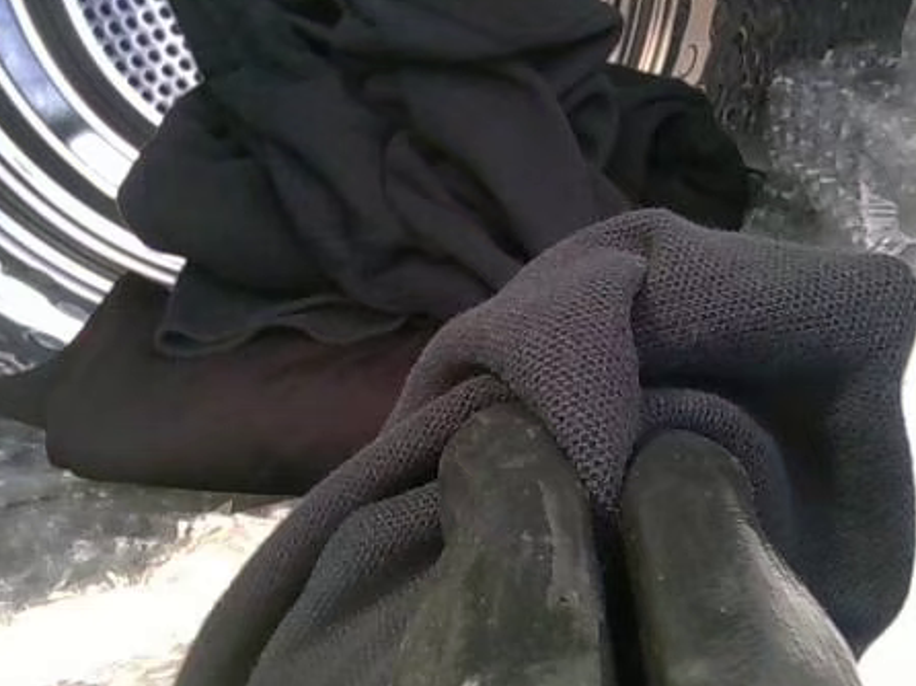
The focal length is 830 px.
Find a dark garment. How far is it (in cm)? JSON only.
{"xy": [399, 126], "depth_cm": 24.9}
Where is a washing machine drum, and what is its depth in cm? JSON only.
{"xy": [11, 23], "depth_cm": 54.4}
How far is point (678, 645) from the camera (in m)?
0.06
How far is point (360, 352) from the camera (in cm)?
24.2
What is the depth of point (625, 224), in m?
0.10
